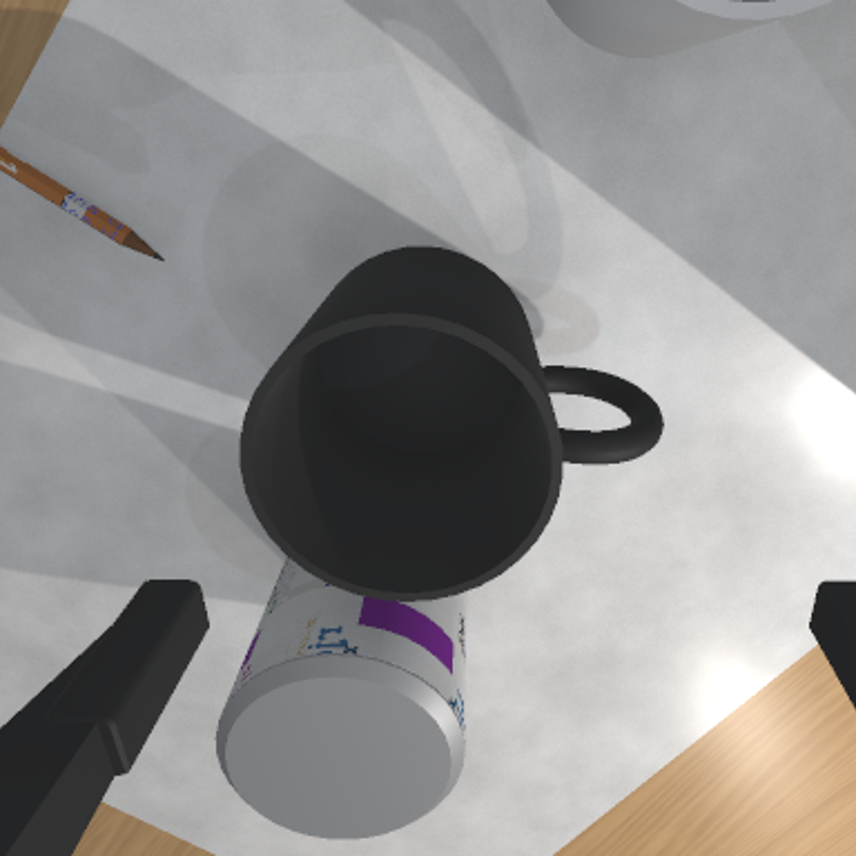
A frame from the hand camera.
[INFO] fingertip closer (the can at 346,709 or the mug at 420,431): the can
[INFO] jaws-to-pencil at 34,179 translation: 159 millimetres left, 51 millimetres up and 154 millimetres forward
[INFO] point 41,148 relative offset (hand frame): 158 millimetres left, 60 millimetres up and 161 millimetres forward
